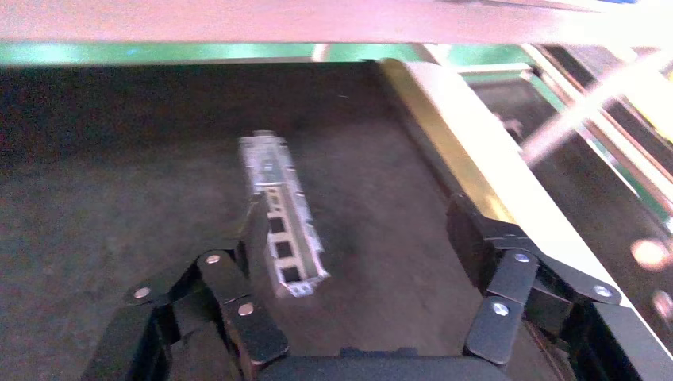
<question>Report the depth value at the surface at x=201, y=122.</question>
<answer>30.0cm.</answer>
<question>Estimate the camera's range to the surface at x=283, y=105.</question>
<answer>34.3cm.</answer>
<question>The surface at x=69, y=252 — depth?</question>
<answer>21.6cm.</answer>
